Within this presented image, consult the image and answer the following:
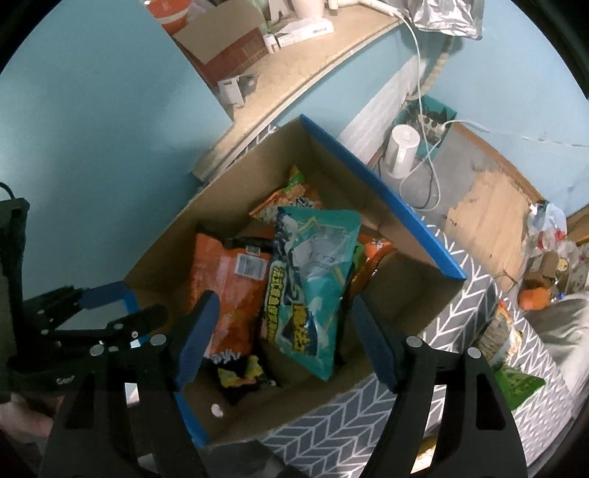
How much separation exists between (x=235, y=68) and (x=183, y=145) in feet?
0.718

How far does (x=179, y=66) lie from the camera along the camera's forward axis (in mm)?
199

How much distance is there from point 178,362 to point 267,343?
222 mm

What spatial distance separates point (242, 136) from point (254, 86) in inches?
4.79

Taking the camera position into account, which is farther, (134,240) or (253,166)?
(134,240)

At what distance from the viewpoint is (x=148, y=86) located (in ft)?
0.624

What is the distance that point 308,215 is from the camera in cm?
21.9

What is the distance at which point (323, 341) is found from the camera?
184 millimetres

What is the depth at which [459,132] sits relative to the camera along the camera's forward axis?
0.899 m

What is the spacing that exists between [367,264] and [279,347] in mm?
127

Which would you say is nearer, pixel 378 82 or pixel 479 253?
pixel 378 82

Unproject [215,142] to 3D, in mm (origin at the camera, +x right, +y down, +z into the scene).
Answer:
(-111, -154, 330)

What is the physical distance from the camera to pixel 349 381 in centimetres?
14.7

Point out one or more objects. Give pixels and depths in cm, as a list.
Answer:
- white cylinder (403, 151): 73.9 cm
- orange bag (232, 291): 21.2 cm
- wooden shelf (313, 70): 32.5 cm

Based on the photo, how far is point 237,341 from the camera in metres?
0.219

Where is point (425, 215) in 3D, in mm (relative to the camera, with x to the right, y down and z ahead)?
(638, -105, 891)

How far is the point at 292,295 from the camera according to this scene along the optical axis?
21.2 centimetres

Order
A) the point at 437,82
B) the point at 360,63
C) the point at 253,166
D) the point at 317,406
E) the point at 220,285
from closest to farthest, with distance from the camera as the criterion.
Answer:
the point at 317,406 < the point at 220,285 < the point at 253,166 < the point at 360,63 < the point at 437,82
